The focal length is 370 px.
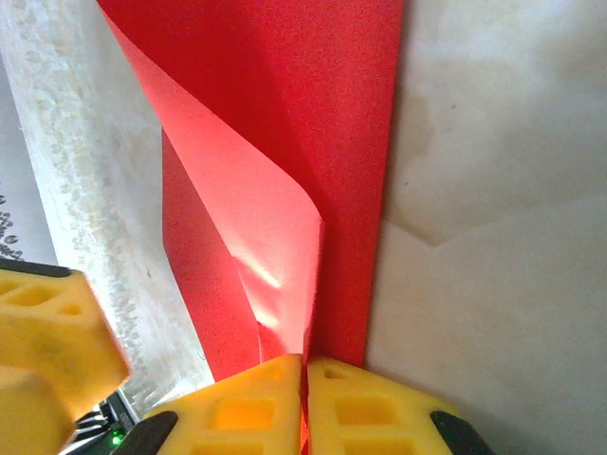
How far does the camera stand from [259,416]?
72 millimetres

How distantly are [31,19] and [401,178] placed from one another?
30.8cm

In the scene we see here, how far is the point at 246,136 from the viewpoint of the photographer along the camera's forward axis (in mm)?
93

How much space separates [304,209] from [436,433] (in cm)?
4.9

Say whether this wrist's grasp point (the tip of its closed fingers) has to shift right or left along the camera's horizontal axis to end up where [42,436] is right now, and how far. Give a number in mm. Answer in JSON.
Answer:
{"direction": "left", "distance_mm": 49}

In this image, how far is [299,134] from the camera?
80 mm

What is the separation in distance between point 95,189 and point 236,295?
0.166 metres

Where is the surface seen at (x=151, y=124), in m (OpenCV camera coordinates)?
(-0.059, -0.041, 0.143)

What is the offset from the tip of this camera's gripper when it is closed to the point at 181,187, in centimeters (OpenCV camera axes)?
(-4.5, -5.2, 4.4)

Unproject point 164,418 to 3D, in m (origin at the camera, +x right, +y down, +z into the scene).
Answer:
(-0.023, 0.031, 0.062)

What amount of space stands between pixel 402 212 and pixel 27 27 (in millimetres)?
333

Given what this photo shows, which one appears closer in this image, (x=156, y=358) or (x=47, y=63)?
(x=156, y=358)

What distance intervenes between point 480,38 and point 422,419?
0.192ft

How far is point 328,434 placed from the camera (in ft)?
0.189

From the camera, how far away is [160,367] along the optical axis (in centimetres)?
23.0

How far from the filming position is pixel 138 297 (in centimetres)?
22.6

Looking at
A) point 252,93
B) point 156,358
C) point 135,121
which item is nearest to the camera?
point 252,93

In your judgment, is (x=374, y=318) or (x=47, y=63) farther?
(x=47, y=63)

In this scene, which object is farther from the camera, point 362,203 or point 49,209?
point 49,209

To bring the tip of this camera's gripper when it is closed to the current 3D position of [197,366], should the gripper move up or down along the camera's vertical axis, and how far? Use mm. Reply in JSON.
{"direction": "down", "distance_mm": 29}

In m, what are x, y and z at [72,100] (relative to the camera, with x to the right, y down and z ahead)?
(-0.142, -0.081, 0.227)

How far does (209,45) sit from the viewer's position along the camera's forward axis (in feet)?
0.303

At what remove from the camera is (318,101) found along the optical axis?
0.241ft

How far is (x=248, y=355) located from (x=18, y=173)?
537 mm

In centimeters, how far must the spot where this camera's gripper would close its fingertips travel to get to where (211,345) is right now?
7.2

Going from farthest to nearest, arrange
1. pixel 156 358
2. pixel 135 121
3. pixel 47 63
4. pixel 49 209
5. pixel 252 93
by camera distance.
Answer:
pixel 49 209, pixel 47 63, pixel 156 358, pixel 135 121, pixel 252 93

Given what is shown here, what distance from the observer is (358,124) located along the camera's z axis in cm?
6.8
